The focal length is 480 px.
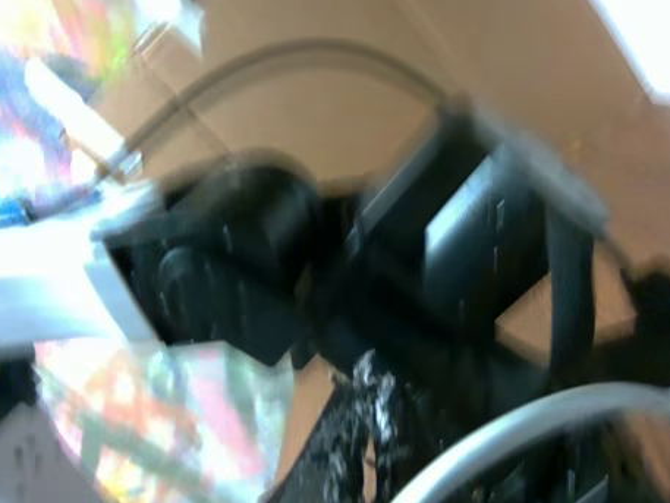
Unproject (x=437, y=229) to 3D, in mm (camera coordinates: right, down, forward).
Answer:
(35, -7, 161)

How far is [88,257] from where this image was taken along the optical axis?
0.174 meters

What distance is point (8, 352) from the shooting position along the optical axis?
0.212 m

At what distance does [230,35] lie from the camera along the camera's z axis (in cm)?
76.3

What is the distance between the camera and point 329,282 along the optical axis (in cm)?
17.7

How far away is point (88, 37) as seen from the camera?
2.706 feet

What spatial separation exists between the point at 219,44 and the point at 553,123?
1.854ft

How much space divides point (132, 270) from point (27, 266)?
0.047 metres

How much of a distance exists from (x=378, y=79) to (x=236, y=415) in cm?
76.6

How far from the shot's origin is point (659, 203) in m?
0.535

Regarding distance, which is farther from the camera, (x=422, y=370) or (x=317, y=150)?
(x=317, y=150)

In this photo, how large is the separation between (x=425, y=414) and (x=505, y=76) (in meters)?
0.710

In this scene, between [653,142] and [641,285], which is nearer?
[641,285]

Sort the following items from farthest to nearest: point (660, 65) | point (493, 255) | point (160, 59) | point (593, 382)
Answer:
point (160, 59) > point (660, 65) > point (593, 382) > point (493, 255)

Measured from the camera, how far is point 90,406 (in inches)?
41.43

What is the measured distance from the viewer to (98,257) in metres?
0.172

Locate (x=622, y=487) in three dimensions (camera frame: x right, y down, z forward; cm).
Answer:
(10.2, 8.4, 16.3)

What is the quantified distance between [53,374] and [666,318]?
1.169 meters

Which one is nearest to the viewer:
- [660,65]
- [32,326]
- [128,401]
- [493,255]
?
[493,255]

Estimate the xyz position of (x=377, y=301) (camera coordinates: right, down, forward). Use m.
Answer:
(0.016, 0.019, 0.181)

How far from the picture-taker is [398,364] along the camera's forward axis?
0.611 ft

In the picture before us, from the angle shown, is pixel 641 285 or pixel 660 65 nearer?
pixel 641 285

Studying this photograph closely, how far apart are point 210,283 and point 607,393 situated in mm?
148
